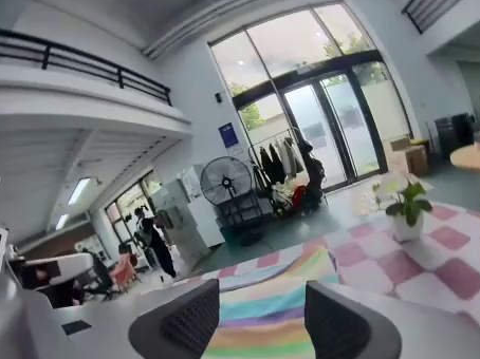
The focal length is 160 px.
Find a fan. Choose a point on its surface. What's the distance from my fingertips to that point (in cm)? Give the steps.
Where the fingertips would meet: at (252, 279), depth: about 10.7 cm
Fan: at (226, 182), depth: about 250.4 cm
Ahead = object depth - fingertip depth = 250.4 - 10.7 = 239.7 cm
Right of the fingertips: about -56.0 cm
Down from the fingertips: about -40.3 cm
Straight-line distance = sqrt(ahead^2 + right^2 + down^2) = sqrt(239.7^2 + (-56.0)^2 + (-40.3)^2) = 249.4 cm
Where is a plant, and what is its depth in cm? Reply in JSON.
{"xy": [405, 191], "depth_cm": 22.9}
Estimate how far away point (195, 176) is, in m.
2.961
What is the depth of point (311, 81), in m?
2.785
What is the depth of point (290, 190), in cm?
319.1
